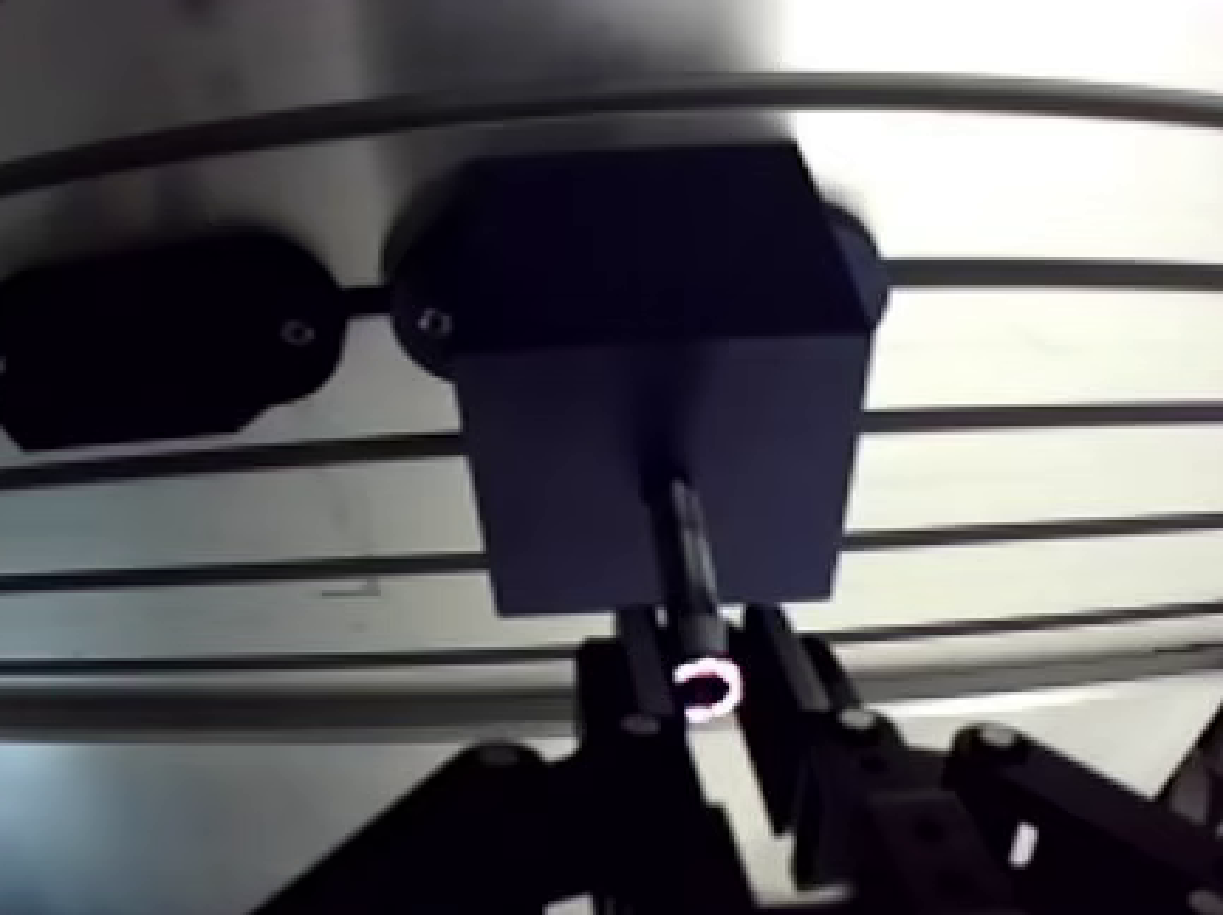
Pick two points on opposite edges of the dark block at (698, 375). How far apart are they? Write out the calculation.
True size: about 7.3 cm
Edge pixels: (454, 389), (866, 367)
Apparent size = sqrt((866 - 454)^2 + (389 - 367)^2) = 413 px
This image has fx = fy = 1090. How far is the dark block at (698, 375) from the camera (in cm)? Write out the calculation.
Depth = focal length * true size / apparent size = 1090 * 7.3 / 413 = 19.3 cm
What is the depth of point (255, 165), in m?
0.233
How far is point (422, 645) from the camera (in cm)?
36.8
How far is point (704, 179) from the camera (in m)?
0.216
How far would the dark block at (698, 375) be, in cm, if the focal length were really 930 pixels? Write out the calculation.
Depth = focal length * true size / apparent size = 930 * 7.3 / 413 = 16.4 cm
